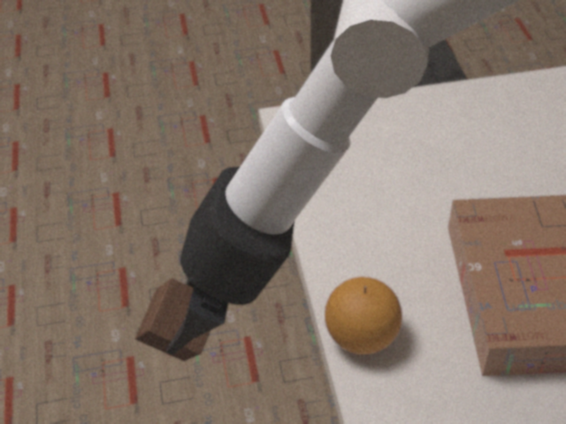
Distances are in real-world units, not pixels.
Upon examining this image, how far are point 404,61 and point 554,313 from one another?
1.702 ft

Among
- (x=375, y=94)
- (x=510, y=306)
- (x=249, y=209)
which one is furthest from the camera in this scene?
(x=510, y=306)

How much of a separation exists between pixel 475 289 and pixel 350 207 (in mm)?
217

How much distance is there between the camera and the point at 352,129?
521 mm

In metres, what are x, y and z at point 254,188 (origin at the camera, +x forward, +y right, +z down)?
(0.541, -0.018, -0.014)

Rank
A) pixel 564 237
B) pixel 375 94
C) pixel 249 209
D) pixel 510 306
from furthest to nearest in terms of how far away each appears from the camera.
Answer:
pixel 564 237, pixel 510 306, pixel 249 209, pixel 375 94

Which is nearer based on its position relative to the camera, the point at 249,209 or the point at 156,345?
the point at 249,209

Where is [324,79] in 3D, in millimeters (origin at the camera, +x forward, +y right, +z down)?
(500, 24, -76)

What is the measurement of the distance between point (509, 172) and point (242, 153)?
1286mm

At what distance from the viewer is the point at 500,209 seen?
1008 millimetres

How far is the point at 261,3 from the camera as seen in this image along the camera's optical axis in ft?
9.291

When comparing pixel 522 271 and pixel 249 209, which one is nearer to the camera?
pixel 249 209

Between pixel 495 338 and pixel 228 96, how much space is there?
172.7cm

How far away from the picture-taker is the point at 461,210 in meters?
1.009

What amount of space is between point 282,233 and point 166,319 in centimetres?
11.2

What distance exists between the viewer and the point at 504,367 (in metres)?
0.903

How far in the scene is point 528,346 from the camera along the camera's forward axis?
0.878m

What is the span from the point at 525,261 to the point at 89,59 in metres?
1.958

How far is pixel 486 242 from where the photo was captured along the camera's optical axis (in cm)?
97.4

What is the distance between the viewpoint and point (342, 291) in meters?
0.907

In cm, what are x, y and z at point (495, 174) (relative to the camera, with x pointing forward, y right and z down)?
(112.2, 27.3, -4.8)

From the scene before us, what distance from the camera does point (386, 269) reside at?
101.6 cm
